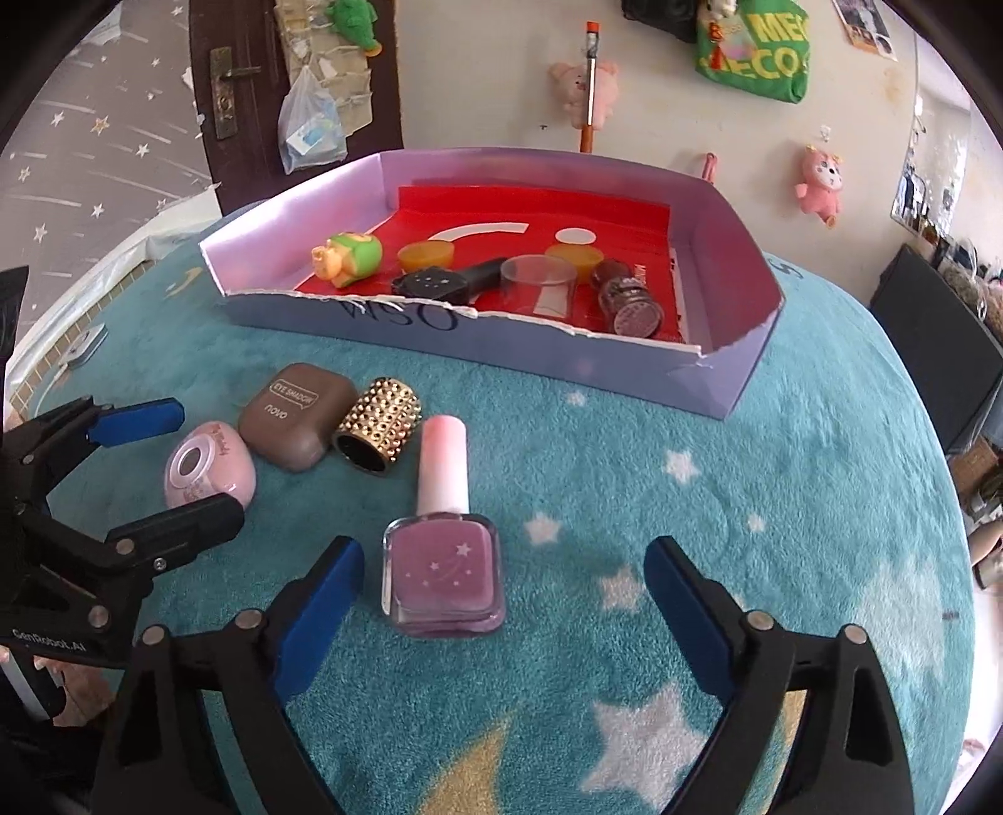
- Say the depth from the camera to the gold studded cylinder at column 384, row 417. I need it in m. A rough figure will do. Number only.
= 0.13
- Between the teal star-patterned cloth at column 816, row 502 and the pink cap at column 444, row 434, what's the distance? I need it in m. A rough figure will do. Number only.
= 0.16
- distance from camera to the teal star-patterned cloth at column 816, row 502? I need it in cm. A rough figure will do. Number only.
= 13
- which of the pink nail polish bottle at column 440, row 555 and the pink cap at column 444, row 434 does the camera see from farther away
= pink cap
